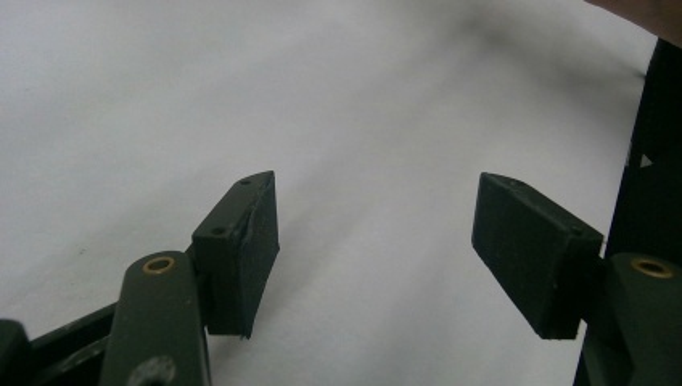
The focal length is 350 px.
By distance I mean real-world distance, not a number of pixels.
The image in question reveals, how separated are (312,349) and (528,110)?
20.6 cm

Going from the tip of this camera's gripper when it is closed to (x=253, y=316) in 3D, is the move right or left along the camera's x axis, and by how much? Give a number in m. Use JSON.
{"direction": "left", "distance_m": 0.030}

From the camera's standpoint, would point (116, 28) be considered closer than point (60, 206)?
No

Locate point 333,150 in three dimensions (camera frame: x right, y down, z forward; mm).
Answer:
(-4, -20, 164)

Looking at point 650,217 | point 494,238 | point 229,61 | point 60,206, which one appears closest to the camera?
point 494,238

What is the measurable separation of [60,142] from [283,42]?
109 millimetres

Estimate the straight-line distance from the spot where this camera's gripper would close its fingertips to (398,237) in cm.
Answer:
5.2

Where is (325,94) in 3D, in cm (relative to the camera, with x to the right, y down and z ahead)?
(-0.8, -5.0, 17.7)

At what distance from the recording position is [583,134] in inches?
9.60

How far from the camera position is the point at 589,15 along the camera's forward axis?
1.056 ft

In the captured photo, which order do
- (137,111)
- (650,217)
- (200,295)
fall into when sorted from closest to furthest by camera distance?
(200,295), (137,111), (650,217)

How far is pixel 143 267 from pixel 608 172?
28.0cm

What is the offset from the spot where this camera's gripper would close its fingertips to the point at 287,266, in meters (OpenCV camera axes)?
(-0.031, 0.026, 0.023)

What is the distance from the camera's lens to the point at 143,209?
0.411 feet

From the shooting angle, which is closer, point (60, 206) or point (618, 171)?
point (60, 206)

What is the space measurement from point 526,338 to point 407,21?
19.4cm

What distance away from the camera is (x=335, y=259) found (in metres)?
0.143

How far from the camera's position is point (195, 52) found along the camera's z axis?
6.29 inches

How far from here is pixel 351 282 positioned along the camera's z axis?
14.2cm

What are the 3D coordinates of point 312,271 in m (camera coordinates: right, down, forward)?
(-0.011, 0.031, 0.138)

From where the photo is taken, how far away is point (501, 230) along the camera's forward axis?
9.1 centimetres

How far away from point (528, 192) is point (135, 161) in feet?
0.435

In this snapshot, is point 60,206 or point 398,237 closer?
point 60,206

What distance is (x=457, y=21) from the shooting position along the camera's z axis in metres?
0.245

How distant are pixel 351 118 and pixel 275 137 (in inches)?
1.64

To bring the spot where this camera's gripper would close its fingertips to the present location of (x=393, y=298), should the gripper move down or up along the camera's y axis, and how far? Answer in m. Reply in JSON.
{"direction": "down", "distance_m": 0.042}

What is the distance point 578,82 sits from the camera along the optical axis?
0.270 metres
